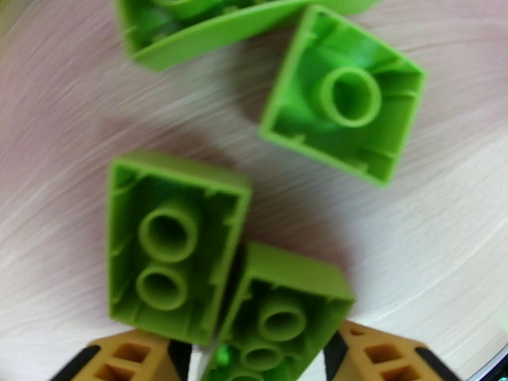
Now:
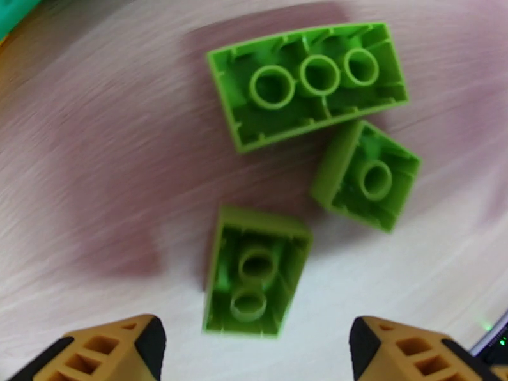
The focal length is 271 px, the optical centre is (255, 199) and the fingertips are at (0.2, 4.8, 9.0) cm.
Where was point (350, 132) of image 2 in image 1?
[300, 26]
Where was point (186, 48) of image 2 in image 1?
out of view
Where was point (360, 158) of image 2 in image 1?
[325, 66]
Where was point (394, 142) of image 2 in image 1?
[375, 39]
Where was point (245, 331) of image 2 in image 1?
[163, 324]
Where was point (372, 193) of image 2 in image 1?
[351, 119]
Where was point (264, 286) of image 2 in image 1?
[180, 264]
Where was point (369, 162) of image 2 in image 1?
[336, 70]
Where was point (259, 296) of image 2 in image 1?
[173, 278]
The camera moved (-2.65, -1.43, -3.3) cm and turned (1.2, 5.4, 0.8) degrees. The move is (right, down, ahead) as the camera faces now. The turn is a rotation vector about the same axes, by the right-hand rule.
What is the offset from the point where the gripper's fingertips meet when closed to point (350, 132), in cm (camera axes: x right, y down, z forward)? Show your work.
Same point in image 1: (300, 26)
Lens distortion: too large to triangulate
Depth by eye ~ 8.4 cm
Right of the camera ~ 3.2 cm
Down from the camera ~ -2.3 cm
Offset = (right, down, depth) - fingertips = (3.2, -2.3, 8.4) - (0.2, 4.8, 9.0) = (3.0, -7.1, -0.6) cm
Between the fingers? no
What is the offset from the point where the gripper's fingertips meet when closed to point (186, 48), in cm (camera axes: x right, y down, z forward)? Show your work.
Same point in image 1: out of view, so can't triangulate
Depth by eye ~ 8.5 cm
Right of the camera ~ -2.6 cm
Down from the camera ~ -5.6 cm
Offset = (right, down, depth) - fingertips = (-2.6, -5.6, 8.5) - (0.2, 4.8, 9.0) = (-2.8, -10.4, -0.5) cm
Between the fingers? no
